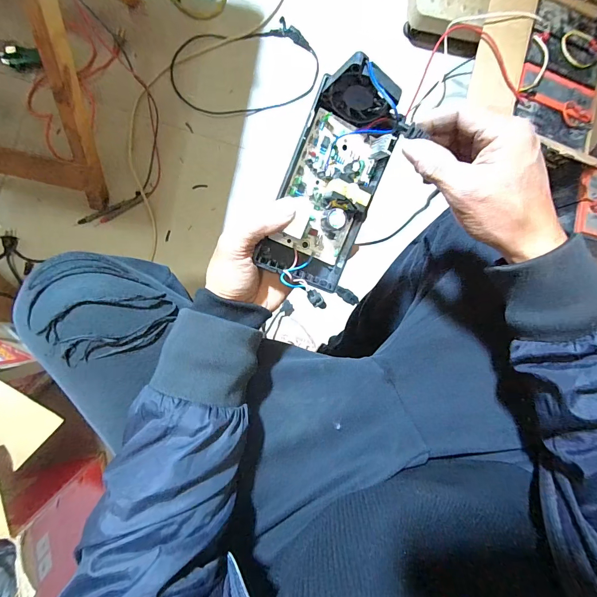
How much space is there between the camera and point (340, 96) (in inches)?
11.10

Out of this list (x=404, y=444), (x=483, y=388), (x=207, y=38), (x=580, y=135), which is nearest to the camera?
(x=404, y=444)

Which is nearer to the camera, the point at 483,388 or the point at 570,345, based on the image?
the point at 570,345

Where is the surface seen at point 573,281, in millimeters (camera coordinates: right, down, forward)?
(207, -13, 253)

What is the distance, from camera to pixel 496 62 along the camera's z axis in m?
0.693

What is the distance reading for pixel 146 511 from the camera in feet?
0.839

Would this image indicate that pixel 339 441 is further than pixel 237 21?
No

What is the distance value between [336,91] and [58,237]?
2.389 feet

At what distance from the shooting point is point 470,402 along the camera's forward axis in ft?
1.279

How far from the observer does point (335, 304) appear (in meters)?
0.841

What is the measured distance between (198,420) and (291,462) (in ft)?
0.427

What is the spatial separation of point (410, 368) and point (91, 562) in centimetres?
33.9

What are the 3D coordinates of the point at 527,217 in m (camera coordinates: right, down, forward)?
(0.171, -0.061, 0.251)

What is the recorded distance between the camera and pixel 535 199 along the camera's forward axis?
0.816ft

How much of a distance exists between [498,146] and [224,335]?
25.8cm

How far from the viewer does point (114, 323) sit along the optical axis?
31.3cm

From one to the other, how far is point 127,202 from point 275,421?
2.120 feet

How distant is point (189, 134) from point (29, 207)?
385 millimetres

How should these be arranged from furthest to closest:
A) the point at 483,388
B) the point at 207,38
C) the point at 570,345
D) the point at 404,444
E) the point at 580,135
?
the point at 207,38
the point at 580,135
the point at 483,388
the point at 404,444
the point at 570,345

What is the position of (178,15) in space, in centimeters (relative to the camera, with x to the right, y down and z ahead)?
(-28.5, -67.3, 79.7)

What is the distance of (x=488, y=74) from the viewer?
2.324 feet

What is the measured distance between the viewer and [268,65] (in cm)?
81.8
